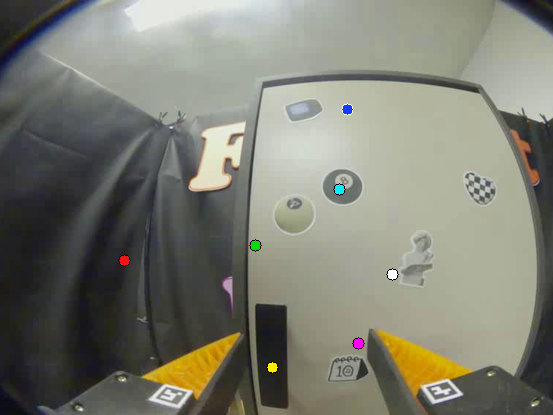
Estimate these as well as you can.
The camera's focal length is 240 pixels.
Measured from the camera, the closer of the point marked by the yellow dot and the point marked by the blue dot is the point marked by the yellow dot.
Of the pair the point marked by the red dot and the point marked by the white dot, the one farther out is the point marked by the red dot.
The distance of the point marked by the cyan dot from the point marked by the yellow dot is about 22.8cm.
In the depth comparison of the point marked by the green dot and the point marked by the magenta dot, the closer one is the point marked by the magenta dot.
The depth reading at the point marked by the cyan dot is 24.6cm.
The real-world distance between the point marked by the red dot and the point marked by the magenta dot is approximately 84.0cm.
